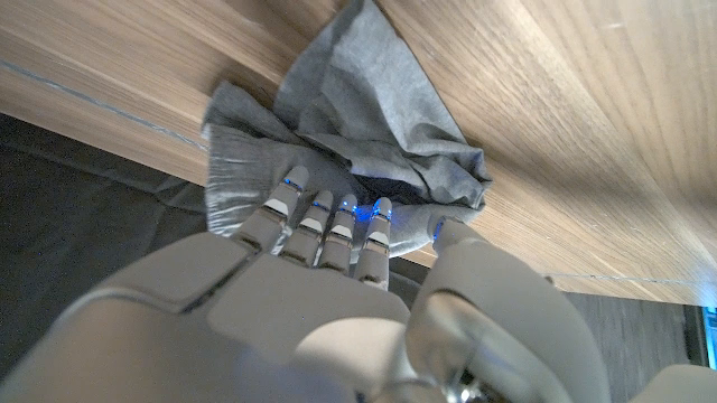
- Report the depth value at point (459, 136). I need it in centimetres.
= 18.7
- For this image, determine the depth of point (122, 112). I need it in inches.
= 12.4
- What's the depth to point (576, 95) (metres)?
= 0.160
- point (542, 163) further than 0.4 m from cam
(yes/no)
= no
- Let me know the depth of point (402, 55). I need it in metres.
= 0.140
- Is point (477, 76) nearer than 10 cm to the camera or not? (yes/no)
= no
